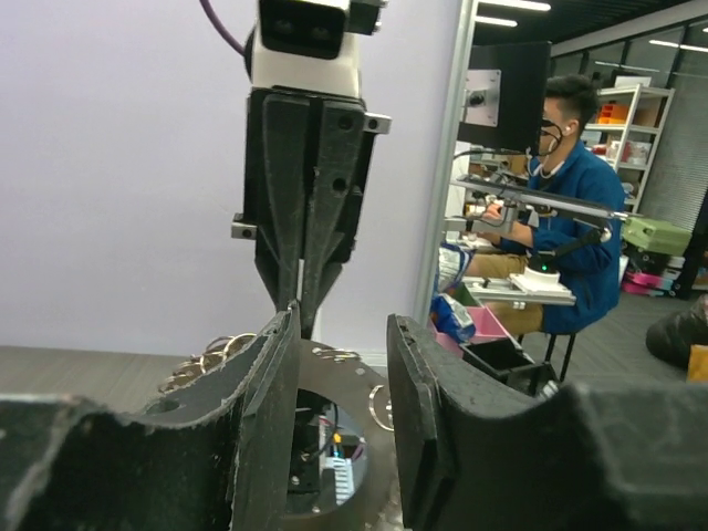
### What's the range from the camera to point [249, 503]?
0.073 meters.

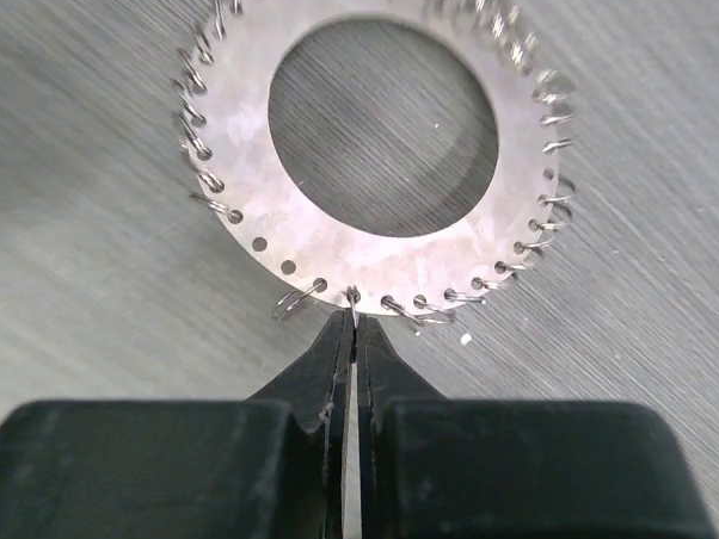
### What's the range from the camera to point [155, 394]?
0.196 meters.

